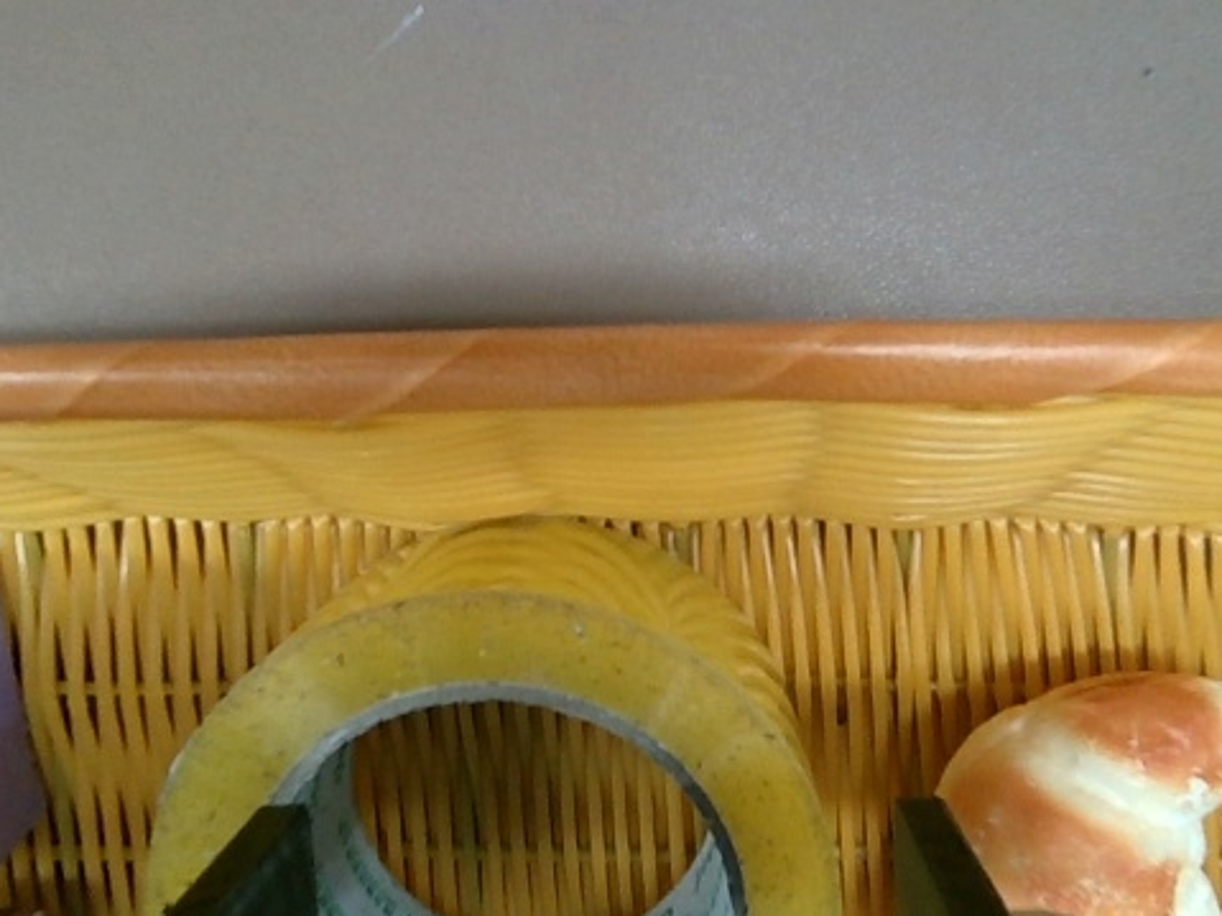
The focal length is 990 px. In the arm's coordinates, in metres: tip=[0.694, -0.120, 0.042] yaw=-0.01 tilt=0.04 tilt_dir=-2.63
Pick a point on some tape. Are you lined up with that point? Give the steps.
Tape: pixel (519, 822)
Spot straight below the gripper: (622, 721)
Gap right in the picture ≈ -0.022 m
Gap up in the picture ≈ -0.022 m
Picture right, in the arm's axes = (cos(yaw), sin(yaw)) = (cos(-0.01), sin(-0.01)) = (1.000, -0.010)
Picture up, in the arm's axes = (-sin(yaw), cos(yaw)) = (0.010, 1.000)
Move = gap right · picture right + gap up · picture up = -0.022 · (1.000, -0.010) + (-0.022) · (0.010, 1.000) = (-0.022, -0.022) m
Target = tip + move = (0.694, -0.120) + (-0.022, -0.022) = (0.672, -0.142) m
Distance to move = √((-0.022)² + (-0.022)²) = 0.031 m
Lined up (within 0.02 m)? 0.031 ≥ 0.02, so no
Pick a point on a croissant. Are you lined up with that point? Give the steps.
Croissant: pixel (1108, 802)
Spot straight below the gripper: (622, 721)
Gap right in the picture ≈ 0.085 m
Gap up in the picture ≈ 0.001 m
Picture right, in the arm's axes = (cos(yaw), sin(yaw)) = (cos(-0.01), sin(-0.01)) = (1.000, -0.010)
Picture up, in the arm's axes = (-sin(yaw), cos(yaw)) = (0.010, 1.000)
Move = gap right · picture right + gap up · picture up = 0.085 · (1.000, -0.010) + 0.001 · (0.010, 1.000) = (0.085, 0.000) m
Target = tip + move = (0.694, -0.120) + (0.085, 0.000) = (0.779, -0.120) m
Distance to move = √(0.085² + 0.000²) = 0.085 m
Lined up (within 0.02 m)? 0.085 ≥ 0.02, so no
